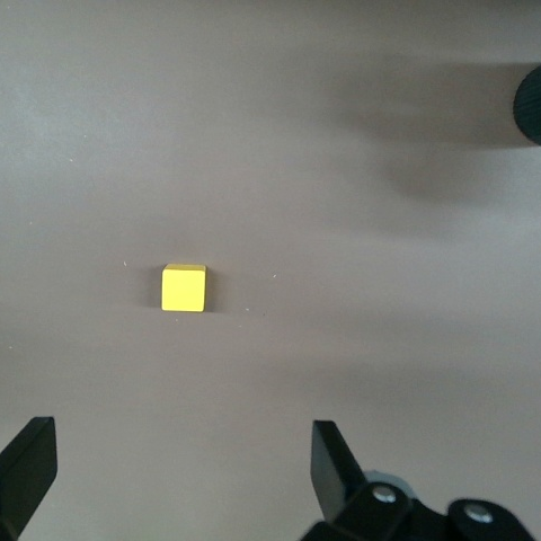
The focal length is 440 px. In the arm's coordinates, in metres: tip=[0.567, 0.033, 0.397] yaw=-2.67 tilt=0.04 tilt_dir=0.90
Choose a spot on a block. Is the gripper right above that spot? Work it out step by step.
Block: pixel (183, 281)
Spot straight below the gripper: (216, 277)
Offset right in the image ≈ -0.036 m
Offset up in the image ≈ 0.005 m
Image right, in the arm's axes = (cos(yaw), sin(yaw)) = (cos(-2.67), sin(-2.67)) = (-0.891, -0.454)
Image up, in the arm's axes = (-sin(yaw), cos(yaw)) = (0.454, -0.891)
Move = offset right × image right + offset up × image up = -0.036 × (-0.891, -0.454) + 0.005 × (0.454, -0.891) = (0.034, 0.012) m
Target = tip + move = (0.567, 0.033) + (0.034, 0.012) = (0.601, 0.045) m
Length of the move = √(0.034² + 0.012²) = 0.036 m
Lined up (within 0.02 m)? 0.036 ≥ 0.02, so no
